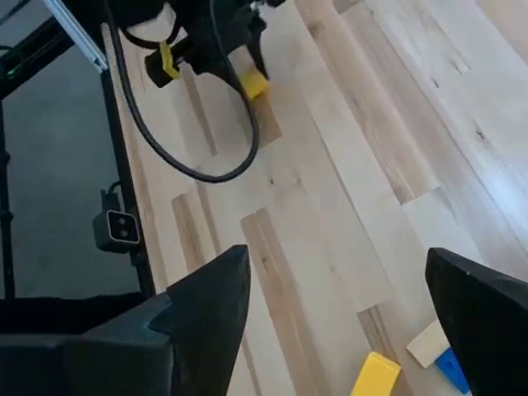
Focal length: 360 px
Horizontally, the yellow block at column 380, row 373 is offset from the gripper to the right.
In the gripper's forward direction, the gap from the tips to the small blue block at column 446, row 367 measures fourteen centimetres.
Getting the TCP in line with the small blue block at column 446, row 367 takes eleven centimetres to the right and eighteen centimetres down.
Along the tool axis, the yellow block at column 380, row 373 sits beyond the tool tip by fourteen centimetres.
